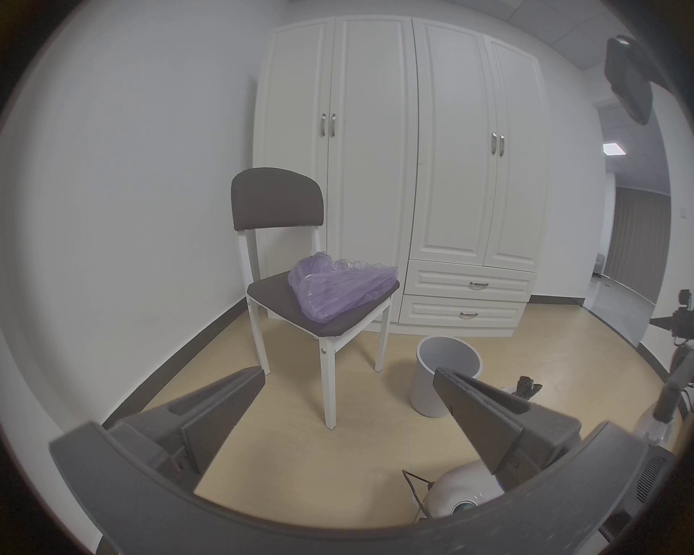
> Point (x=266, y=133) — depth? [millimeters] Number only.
734
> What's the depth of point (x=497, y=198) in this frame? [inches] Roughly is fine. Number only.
27
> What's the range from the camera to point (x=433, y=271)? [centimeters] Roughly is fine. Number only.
87
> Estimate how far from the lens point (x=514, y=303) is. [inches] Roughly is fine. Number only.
34
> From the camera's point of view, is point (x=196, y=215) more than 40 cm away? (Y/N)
Y
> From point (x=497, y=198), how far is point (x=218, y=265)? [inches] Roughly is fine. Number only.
58
